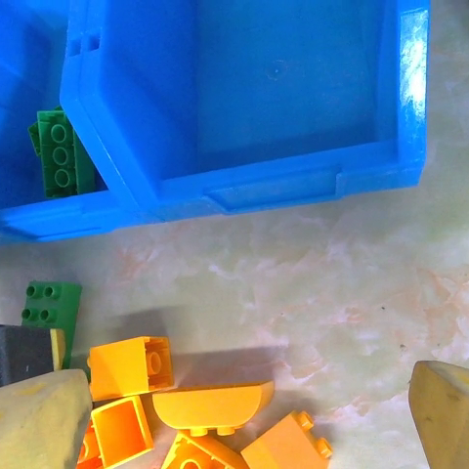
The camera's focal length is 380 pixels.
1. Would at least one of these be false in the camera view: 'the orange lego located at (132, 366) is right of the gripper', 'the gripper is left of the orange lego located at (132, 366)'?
yes
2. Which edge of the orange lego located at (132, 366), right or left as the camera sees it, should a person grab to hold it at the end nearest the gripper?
right
